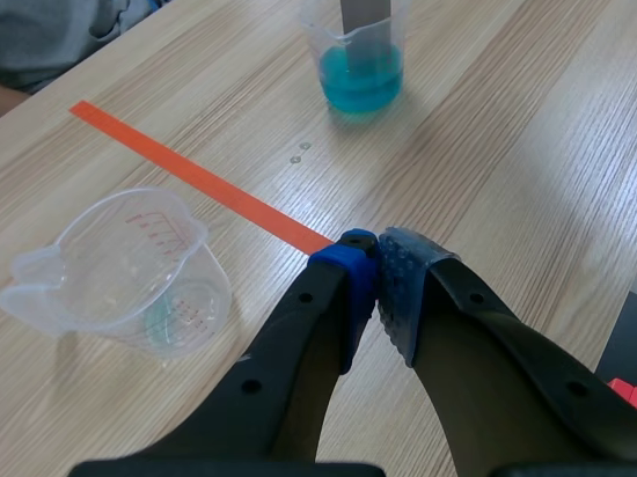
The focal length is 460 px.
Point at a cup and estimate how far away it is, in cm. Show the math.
Pixel: (359, 61)
Edges: (310, 47), (403, 47)
Apparent span = 403 - 310 = 93 px
Actual span ≈ 7.8 cm
Depth = focal length · actual span / apparent span = 460 · 7.8 / 93 = 38.6 cm
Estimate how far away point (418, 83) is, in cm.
44.1
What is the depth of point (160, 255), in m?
0.325
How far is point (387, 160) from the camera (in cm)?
39.1
